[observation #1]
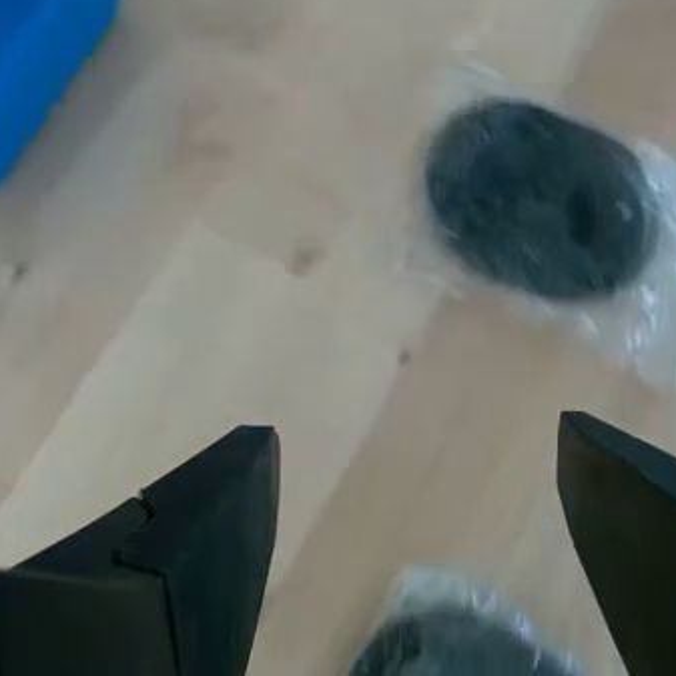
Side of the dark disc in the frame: right.
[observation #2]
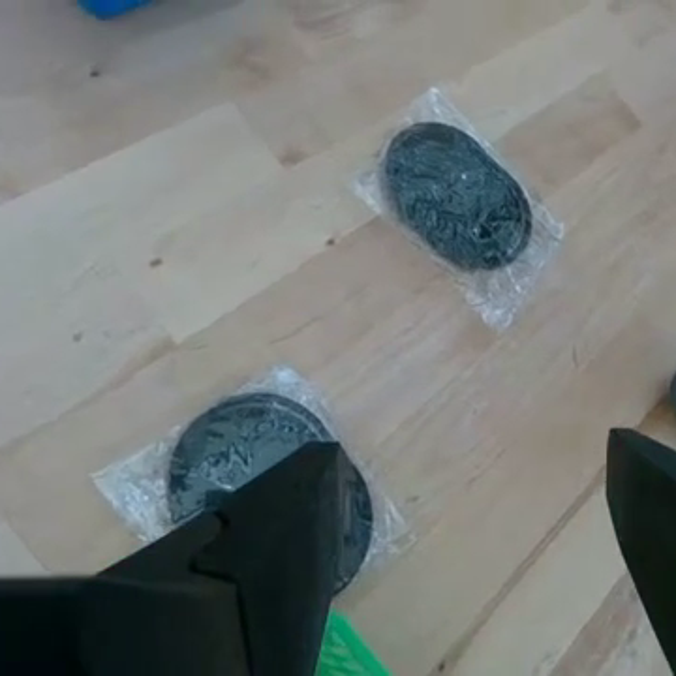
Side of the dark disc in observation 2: right.
